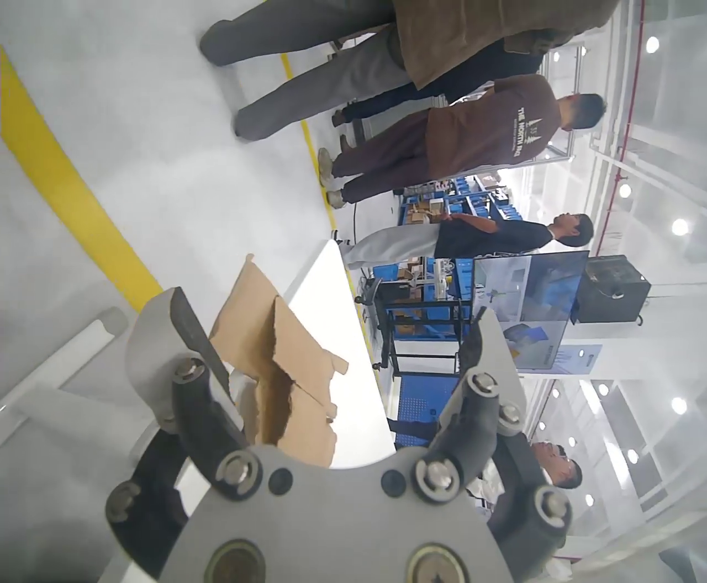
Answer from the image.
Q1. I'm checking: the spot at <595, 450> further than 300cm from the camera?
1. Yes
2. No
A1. 1. Yes

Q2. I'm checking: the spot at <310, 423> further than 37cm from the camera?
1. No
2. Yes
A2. 1. No

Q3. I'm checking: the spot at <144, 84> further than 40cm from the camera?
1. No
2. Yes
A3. 2. Yes

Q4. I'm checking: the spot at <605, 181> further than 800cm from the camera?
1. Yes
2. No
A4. 2. No

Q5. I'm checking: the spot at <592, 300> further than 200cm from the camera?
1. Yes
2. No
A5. 1. Yes

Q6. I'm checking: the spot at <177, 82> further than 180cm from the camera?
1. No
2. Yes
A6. 1. No

